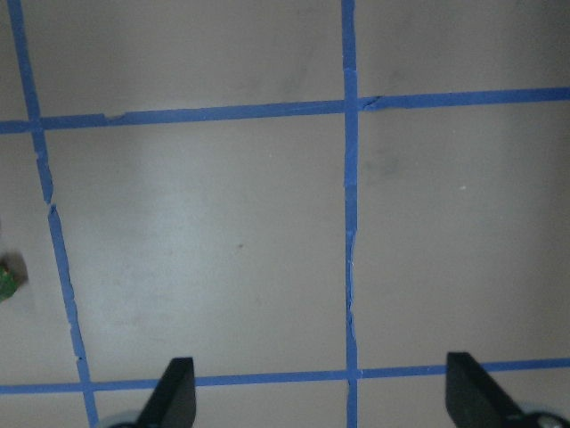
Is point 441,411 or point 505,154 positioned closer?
point 505,154

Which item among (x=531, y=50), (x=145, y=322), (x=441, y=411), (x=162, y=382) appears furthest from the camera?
(x=441, y=411)

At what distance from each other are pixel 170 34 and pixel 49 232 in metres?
0.189

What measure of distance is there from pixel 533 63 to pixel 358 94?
0.134m

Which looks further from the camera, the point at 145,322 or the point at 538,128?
the point at 145,322

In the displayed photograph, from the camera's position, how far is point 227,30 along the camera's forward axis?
306 millimetres

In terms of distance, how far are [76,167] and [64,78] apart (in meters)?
0.067

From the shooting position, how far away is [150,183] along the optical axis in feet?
1.096

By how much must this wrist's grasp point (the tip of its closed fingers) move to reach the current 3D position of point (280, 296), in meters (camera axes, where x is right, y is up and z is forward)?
(-0.017, -0.013, 0.201)

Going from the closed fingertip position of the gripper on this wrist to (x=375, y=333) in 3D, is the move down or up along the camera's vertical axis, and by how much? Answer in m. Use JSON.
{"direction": "down", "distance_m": 0.049}

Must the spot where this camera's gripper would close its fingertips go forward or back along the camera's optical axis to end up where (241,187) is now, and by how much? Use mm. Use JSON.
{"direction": "forward", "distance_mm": 176}

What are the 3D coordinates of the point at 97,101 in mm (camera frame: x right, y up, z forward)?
(-145, 88, 317)

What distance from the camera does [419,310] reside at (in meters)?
0.366

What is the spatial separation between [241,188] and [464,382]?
0.238 m

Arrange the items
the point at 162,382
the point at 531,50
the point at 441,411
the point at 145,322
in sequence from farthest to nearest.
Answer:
the point at 441,411 → the point at 145,322 → the point at 531,50 → the point at 162,382

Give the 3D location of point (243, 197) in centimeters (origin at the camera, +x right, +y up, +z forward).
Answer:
(-3.5, 1.5, 33.8)

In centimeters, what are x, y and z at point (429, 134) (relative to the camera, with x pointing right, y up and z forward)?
(11.3, 6.4, 32.6)

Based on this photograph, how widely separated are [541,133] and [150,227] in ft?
1.063

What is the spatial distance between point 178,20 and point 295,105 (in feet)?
0.345

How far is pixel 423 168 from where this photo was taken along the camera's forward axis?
333mm

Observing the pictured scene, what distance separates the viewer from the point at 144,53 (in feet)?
1.012

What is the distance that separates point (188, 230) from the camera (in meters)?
0.345

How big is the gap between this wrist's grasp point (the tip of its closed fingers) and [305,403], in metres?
0.258

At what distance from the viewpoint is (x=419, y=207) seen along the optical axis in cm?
34.2

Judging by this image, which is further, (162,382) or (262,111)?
(262,111)

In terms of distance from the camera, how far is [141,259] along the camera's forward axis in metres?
0.351

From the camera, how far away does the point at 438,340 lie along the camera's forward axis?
37.3 cm
